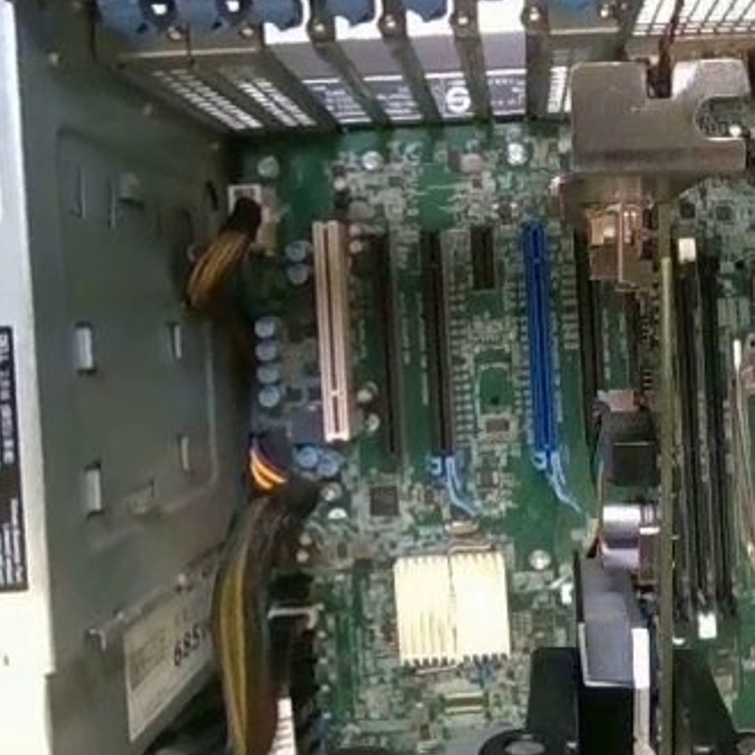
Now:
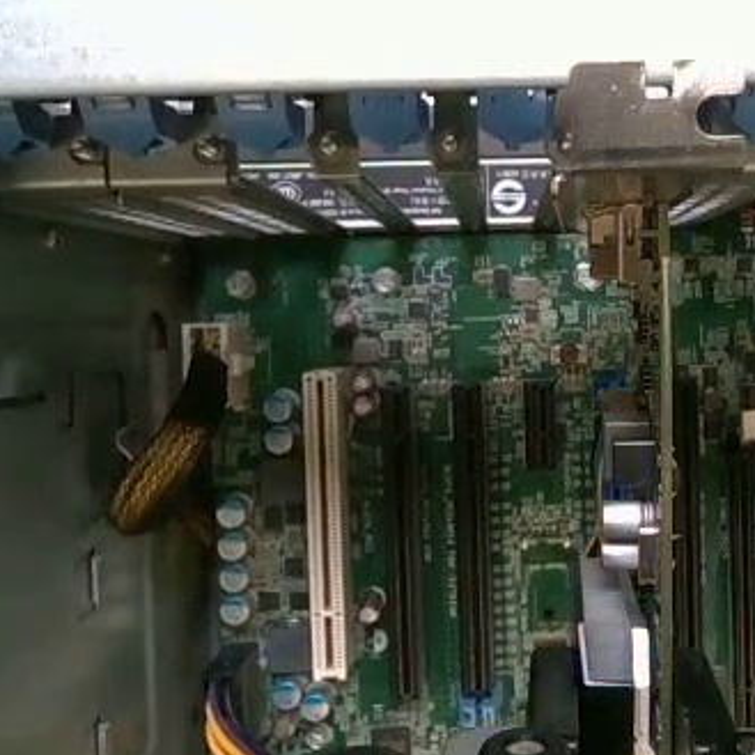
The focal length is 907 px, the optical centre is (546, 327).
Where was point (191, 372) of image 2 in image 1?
[235, 209]
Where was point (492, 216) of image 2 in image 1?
[447, 113]
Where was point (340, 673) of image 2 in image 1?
[344, 436]
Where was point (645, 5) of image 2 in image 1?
out of view
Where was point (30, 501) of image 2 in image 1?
[139, 269]
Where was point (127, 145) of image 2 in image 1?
[201, 26]
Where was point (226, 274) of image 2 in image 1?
[257, 159]
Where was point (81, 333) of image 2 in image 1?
[165, 176]
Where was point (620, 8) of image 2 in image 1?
out of view
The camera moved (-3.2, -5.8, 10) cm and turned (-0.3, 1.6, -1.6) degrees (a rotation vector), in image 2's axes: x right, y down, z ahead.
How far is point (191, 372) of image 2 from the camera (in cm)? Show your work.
In image 1: (235, 209)
Lens distortion: small
Without the rotation = (235, 209) rotated by (0.3, -1.6, 1.6) degrees = (210, 194)
Shift in y = 194 - 372 = -178 px
Pixels from centre = 194 - 327 = -133 px
Depth = (focal length * move down - pixels from centre * move ahead) / shift = (907 * (-5.8) - (-133) * 10) / (-178) = (-5260.6 - (-1330)) / (-178) = -3930.6 / (-178) = 22.1 cm
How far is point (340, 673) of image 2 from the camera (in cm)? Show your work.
In image 1: (344, 436)
Lens distortion: small
Without the rotation = (344, 436) rotated by (0.3, -1.6, 1.6) degrees = (314, 426)
Shift in y = 426 - 673 = -247 px
Pixels from centre = 426 - 327 = 99 px
Depth = (focal length * move down - pixels from centre * move ahead) / shift = (907 * (-5.8) - 99 * 10) / (-247) = (-5260.6 - 990) / (-247) = -6250.6 / (-247) = 25.3 cm
